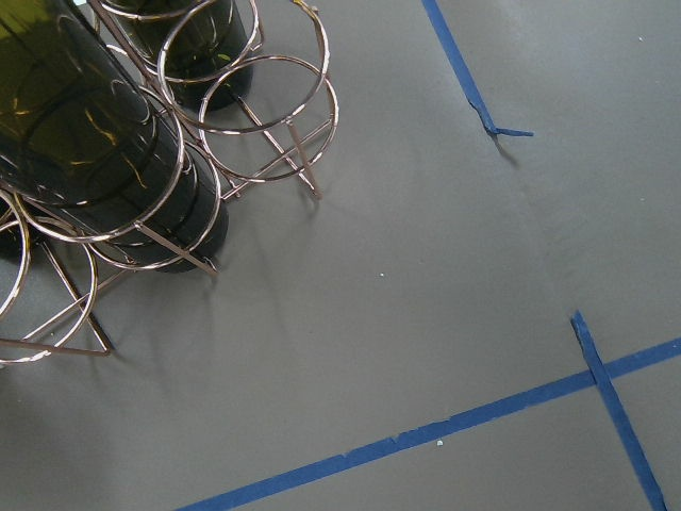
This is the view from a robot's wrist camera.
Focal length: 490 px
**Question:** Find the depth of point (84, 408). Answer in inches. Number only.
**Answer:** 13

**Question:** Find the depth of point (4, 383). Answer in inches. Number only.
**Answer:** 13

**Question:** Find the depth of point (226, 180). Answer in inches. Number only.
**Answer:** 14

**Question:** Find the depth of point (84, 382). Answer in inches. Number only.
**Answer:** 13

**Question:** Find the depth of point (600, 92). Answer in inches. Number only.
**Answer:** 14

